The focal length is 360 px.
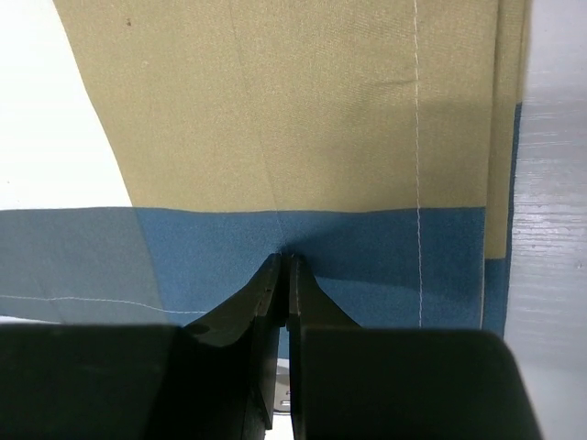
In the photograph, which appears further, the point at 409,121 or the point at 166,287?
the point at 166,287

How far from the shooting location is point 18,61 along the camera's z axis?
5.44 inches

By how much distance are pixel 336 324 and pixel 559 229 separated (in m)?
0.081

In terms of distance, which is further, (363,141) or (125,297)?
(125,297)

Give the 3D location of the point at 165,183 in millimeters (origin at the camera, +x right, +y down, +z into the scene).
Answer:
(-56, -14, 147)

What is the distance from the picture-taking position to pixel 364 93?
109 mm

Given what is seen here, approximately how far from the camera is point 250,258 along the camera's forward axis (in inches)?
5.95

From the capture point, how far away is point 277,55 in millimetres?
111

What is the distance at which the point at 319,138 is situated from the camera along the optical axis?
0.119 meters

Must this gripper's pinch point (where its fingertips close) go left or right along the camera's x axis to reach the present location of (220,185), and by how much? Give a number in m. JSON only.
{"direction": "left", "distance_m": 0.025}

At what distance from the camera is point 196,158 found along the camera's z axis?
0.449 feet

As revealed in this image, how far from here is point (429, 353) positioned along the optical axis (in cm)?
3.2

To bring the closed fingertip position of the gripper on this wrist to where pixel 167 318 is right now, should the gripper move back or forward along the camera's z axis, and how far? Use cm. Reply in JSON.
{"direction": "forward", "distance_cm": 3.8}

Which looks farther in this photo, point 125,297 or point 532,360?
point 125,297

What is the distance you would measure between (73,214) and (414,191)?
15.6cm

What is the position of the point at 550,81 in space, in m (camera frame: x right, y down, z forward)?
(0.065, -0.036, 0.094)

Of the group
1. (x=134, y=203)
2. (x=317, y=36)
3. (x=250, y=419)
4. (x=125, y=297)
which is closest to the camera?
(x=250, y=419)

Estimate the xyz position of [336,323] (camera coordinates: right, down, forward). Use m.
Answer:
(0.008, 0.023, 0.080)

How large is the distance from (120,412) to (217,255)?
0.422 feet

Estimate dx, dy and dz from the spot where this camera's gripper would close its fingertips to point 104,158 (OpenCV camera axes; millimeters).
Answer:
(-77, -44, 1)

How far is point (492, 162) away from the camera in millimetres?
107

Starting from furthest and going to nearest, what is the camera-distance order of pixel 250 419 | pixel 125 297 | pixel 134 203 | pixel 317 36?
pixel 125 297 > pixel 134 203 > pixel 317 36 > pixel 250 419

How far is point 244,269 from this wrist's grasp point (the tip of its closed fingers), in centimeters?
2.0

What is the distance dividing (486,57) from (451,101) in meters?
0.014

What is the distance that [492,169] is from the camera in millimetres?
108

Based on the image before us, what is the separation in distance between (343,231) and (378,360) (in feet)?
0.332

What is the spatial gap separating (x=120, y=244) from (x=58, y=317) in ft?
0.293
